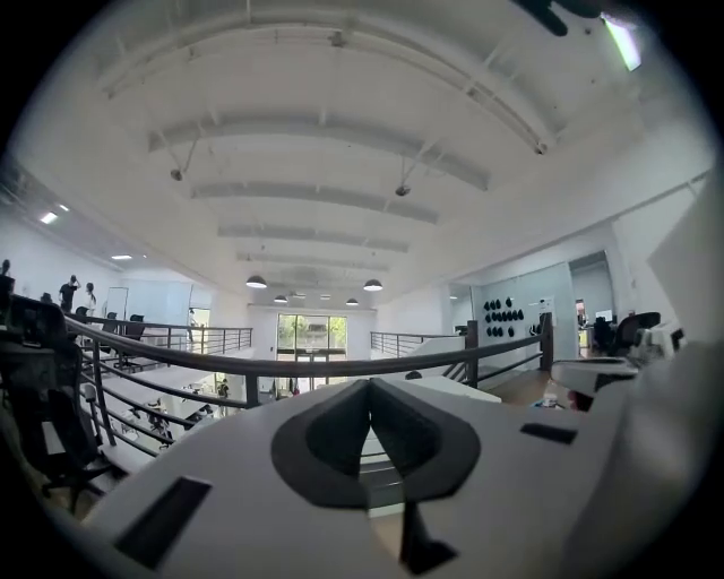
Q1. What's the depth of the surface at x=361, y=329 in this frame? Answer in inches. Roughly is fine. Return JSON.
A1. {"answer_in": 267}

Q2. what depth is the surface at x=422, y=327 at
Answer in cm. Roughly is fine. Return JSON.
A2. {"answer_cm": 449}

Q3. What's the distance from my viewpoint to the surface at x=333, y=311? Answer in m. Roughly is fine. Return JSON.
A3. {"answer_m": 6.72}

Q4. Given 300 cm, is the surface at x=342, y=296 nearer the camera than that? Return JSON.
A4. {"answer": false}

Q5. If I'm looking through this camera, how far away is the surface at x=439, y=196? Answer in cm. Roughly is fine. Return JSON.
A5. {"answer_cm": 296}

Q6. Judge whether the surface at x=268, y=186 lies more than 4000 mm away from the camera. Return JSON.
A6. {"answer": false}

